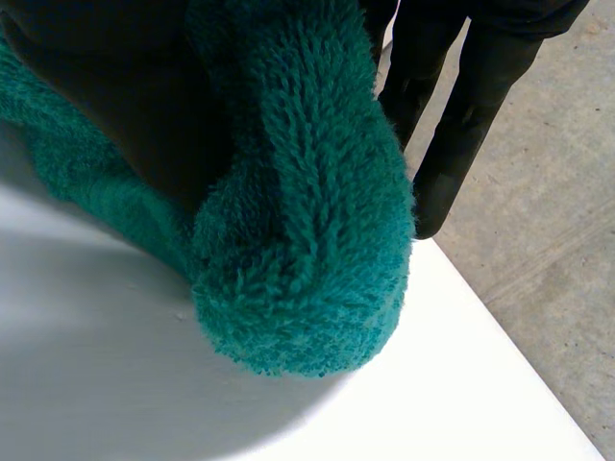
Does the point at (x=492, y=402) lie farther from the camera than the point at (x=541, y=241)?
no

Depth reading at the point at (x=548, y=111)? Tell me briefly.
It's 24.4 in away.

The point at (x=573, y=52) is less than 10 in from camera, true?
no

Need depth of the point at (x=452, y=420) from the camera. Tell me briefly.
About 8.6 in.

depth of the point at (x=603, y=162)
Tell me briefly.
Looks like 21.9 in.

distance from camera to the point at (x=596, y=303)? Tell me briefly.
Roughly 20.5 in from the viewpoint.

